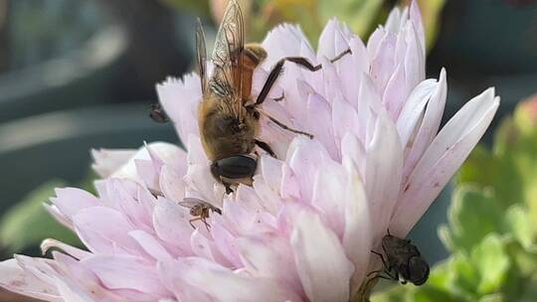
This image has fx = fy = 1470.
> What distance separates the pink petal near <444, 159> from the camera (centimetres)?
15.2 cm
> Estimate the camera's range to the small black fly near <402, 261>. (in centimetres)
14.8 cm
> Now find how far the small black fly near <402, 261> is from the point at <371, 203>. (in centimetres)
0.7 cm
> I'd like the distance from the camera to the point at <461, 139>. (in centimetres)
15.2 cm
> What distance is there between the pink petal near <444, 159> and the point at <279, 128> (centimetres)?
2.3 cm
